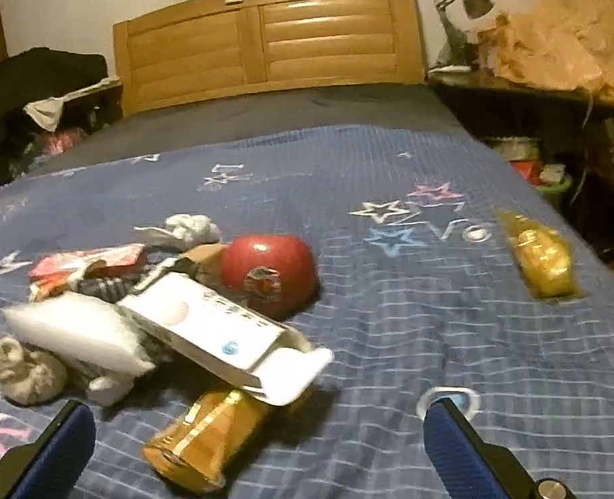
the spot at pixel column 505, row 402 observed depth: 22.5 cm
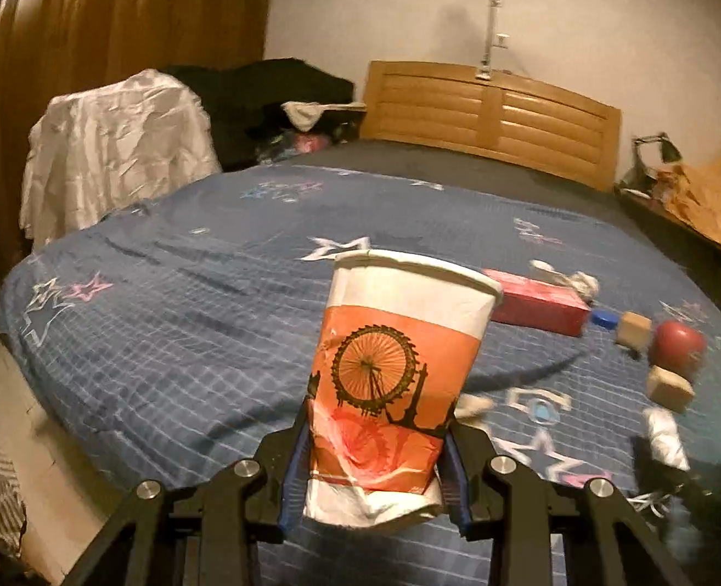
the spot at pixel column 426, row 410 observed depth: 8.9 cm
